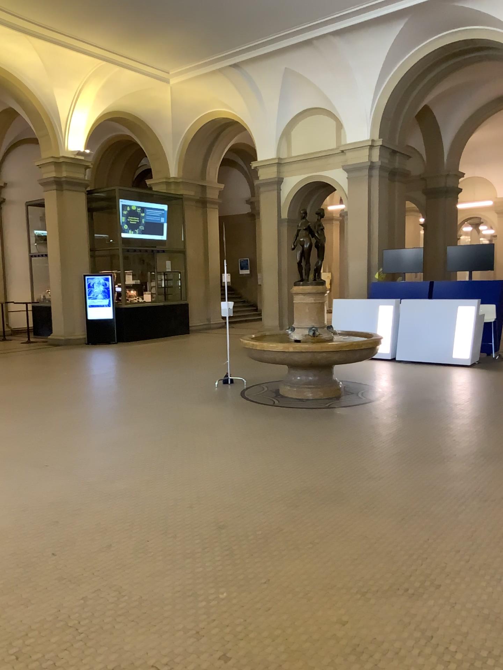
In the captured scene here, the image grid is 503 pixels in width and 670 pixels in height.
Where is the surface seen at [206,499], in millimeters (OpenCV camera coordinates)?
(-313, 1243, 4016)

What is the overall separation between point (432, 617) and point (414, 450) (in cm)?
241

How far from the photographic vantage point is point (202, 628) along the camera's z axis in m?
2.56

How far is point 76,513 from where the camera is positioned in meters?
3.83

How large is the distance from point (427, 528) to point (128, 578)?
1.82 m

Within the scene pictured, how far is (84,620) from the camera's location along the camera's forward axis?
8.62 ft

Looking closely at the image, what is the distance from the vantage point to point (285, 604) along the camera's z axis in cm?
272

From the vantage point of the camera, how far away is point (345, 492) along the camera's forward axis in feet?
13.4

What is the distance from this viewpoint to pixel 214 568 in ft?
10.1

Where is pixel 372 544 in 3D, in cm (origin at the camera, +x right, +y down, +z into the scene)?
(72, 128, 329)

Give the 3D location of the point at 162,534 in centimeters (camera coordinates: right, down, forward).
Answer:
(-55, 130, 350)

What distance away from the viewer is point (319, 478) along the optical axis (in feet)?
14.3

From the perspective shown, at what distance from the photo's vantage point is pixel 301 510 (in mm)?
3807

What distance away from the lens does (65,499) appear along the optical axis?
4055mm
